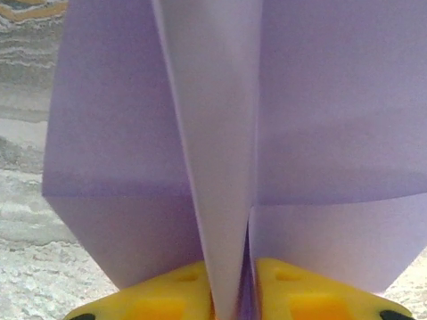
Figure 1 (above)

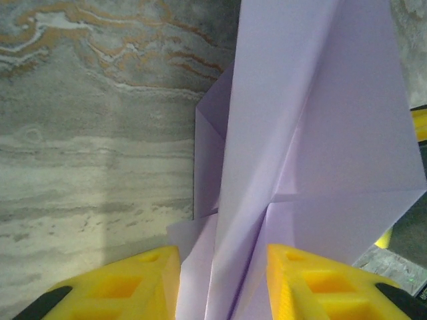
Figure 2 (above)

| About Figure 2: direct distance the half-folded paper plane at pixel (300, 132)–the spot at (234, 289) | 6.6cm. |
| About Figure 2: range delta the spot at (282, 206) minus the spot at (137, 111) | 2.6cm. |
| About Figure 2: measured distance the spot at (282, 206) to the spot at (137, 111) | 6.4cm. |
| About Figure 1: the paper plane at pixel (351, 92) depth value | 9.3cm. |
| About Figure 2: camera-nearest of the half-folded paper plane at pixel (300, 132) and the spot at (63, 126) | The spot at (63, 126). |
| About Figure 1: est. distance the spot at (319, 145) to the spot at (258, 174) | 1.9cm. |
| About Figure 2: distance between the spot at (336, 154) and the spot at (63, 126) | 8.5cm. |
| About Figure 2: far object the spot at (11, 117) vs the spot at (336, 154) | The spot at (336, 154). |
